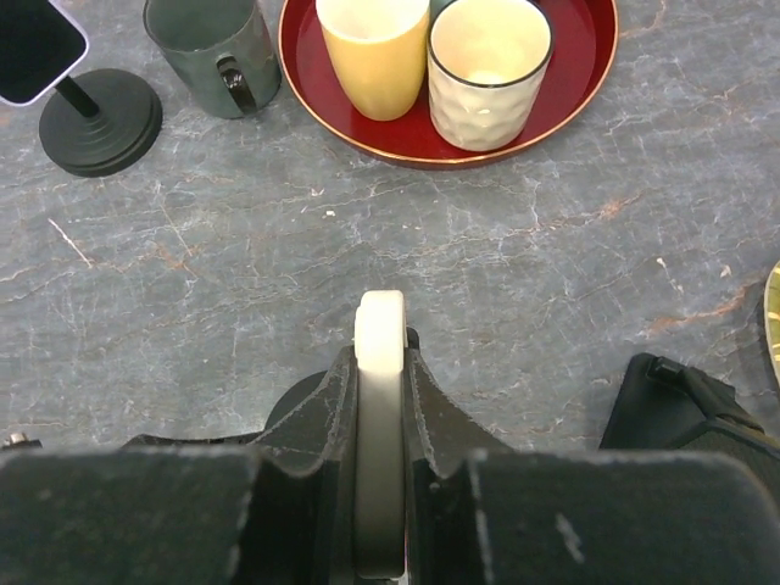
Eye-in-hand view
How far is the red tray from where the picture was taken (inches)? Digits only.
16.2
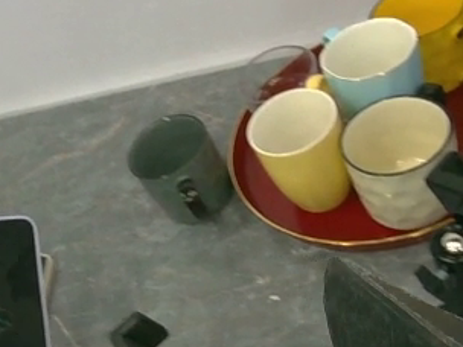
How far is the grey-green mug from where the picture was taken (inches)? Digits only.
25.8
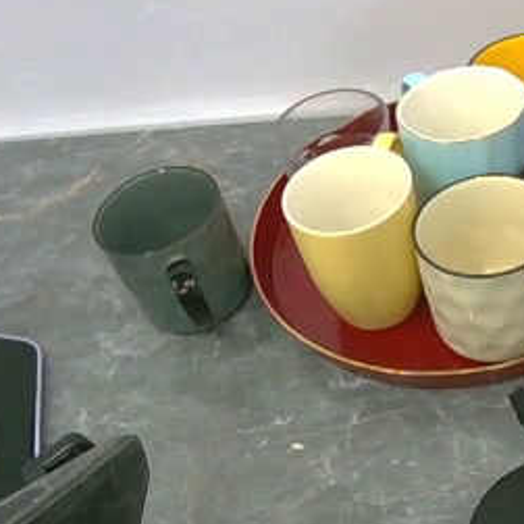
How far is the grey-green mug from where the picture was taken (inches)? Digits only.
22.8
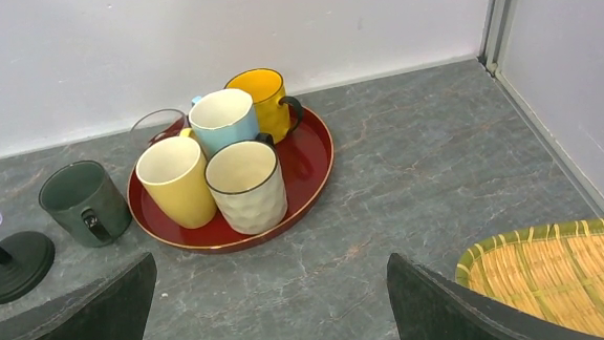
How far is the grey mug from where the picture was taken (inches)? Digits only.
20.5
